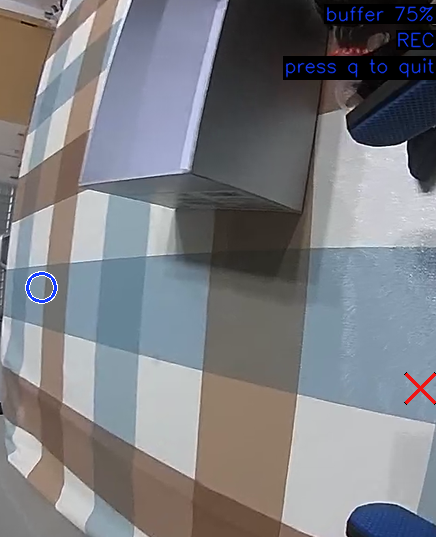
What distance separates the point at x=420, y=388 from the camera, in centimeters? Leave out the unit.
13.4

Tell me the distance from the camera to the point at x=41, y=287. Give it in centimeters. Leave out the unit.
41.1

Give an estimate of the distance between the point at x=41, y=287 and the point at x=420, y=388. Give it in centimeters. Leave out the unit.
37.9

